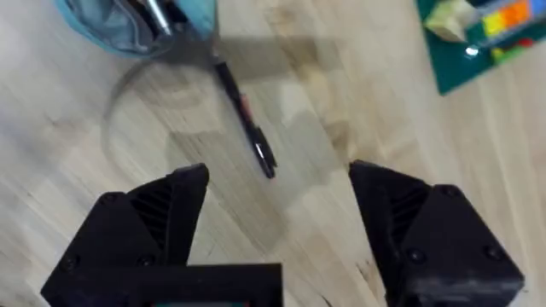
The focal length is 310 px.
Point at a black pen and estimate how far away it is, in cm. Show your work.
Location: (262, 152)
Edge pixels: (213, 50), (274, 176)
Apparent span = sqrt((274 - 213)^2 + (176 - 50)^2) = 140 px
True span ≈ 13.8 cm
Distance = focal length * true span / apparent span = 310 * 13.8 / 140 = 30.6 cm
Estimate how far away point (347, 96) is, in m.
0.328
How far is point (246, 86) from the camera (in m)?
0.301
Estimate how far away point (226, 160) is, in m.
0.320
